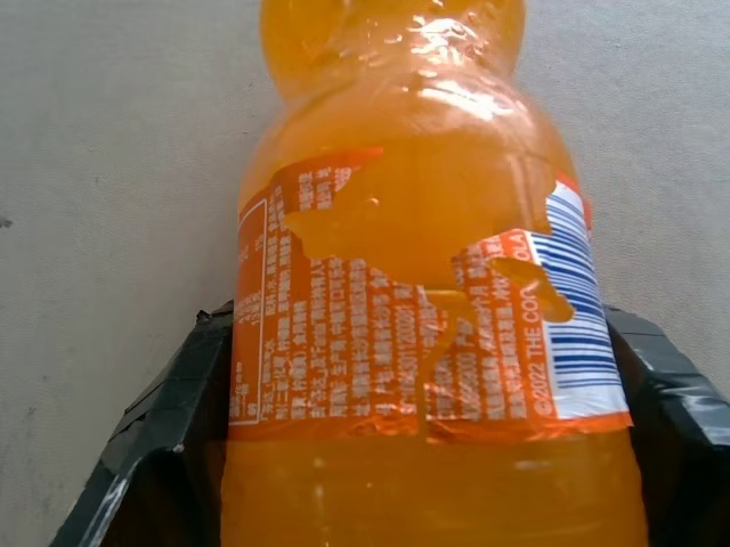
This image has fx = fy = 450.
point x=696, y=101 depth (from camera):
12 cm
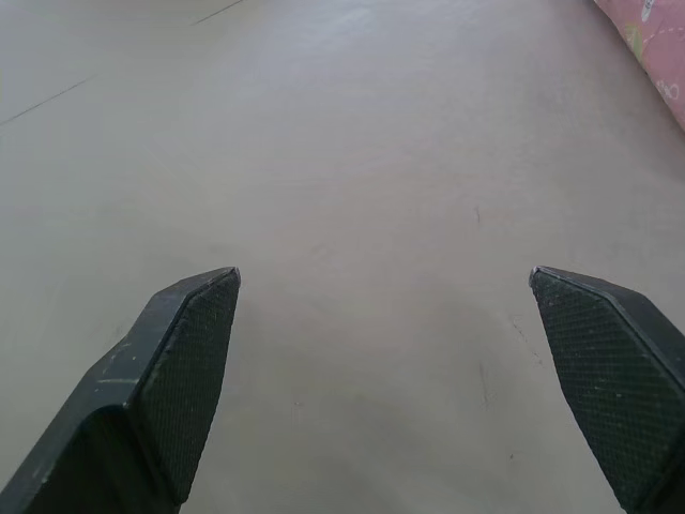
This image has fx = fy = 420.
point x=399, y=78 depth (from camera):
19 cm
